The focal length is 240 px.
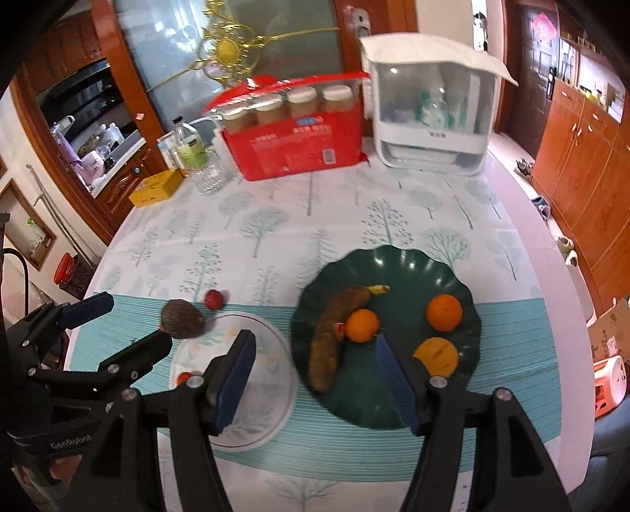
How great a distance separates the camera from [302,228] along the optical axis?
1.379 feet

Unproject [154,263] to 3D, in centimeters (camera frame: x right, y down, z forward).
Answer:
(-35.3, -1.6, 44.3)

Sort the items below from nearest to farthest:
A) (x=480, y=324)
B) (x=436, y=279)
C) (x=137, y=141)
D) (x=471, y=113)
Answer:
(x=480, y=324), (x=436, y=279), (x=471, y=113), (x=137, y=141)

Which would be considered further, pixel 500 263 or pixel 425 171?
pixel 425 171

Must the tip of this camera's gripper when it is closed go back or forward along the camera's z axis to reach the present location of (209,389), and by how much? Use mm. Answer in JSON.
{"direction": "back", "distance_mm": 56}

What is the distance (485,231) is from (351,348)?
1.042 feet

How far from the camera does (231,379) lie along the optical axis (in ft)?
0.27

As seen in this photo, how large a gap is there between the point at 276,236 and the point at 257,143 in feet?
0.69

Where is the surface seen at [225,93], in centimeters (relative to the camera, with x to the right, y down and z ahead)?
(-18.5, -36.1, 36.5)

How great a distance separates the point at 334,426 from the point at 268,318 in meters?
0.17

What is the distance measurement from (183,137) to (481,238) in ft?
2.50

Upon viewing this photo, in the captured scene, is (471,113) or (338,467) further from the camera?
(471,113)

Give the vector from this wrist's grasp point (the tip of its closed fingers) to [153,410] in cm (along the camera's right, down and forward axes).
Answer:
(-5.9, 1.3, -6.9)

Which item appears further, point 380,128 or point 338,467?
point 380,128

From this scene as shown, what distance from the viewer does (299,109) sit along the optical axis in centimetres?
38.4

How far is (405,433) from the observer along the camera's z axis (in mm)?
218

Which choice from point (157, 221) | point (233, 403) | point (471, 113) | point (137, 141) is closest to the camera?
point (233, 403)

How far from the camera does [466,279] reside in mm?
311

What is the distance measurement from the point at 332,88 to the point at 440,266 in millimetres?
378

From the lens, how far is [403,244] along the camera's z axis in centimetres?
36.5

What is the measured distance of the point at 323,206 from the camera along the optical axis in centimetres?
44.2

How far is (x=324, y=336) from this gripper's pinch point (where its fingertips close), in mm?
140

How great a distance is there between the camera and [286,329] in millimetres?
319

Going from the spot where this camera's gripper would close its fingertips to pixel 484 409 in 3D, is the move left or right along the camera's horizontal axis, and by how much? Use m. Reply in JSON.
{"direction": "right", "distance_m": 0.061}

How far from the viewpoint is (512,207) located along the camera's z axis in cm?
37.1

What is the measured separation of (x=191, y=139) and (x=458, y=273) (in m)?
0.71

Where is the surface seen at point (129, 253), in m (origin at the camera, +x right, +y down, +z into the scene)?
(-0.486, -0.047, 0.488)
